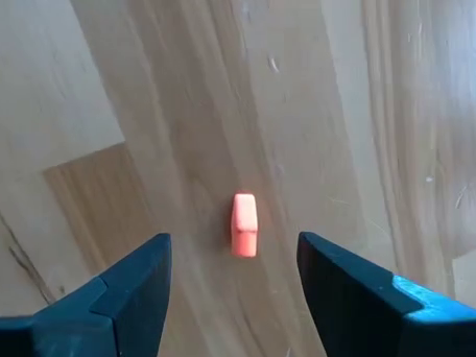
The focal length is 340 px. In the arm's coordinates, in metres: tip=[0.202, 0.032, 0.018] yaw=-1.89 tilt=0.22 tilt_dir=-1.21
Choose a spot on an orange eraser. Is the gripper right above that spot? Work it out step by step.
Orange eraser: at (245, 219)
Spot straight below the gripper: (218, 216)
Gap right in the picture ≈ 0.011 m
Gap up in the picture ≈ -0.001 m
Picture right, in the arm's axes = (cos(yaw), sin(yaw)) = (cos(-1.89), sin(-1.89)) = (-0.314, -0.949)
Picture up, in the arm's axes = (-sin(yaw), cos(yaw)) = (0.949, -0.314)
Move = gap right × picture right + gap up × picture up = 0.011 × (-0.314, -0.949) + (-0.001) × (0.949, -0.314) = (-0.004, -0.010) m
Goal = tip + move = (0.202, 0.032) + (-0.004, -0.010) = (0.198, 0.022) m
Length of the move = √((-0.004)² + (-0.010)²) = 0.011 m
Lined up (within 0.02 m)? 0.011 < 0.02, so yes
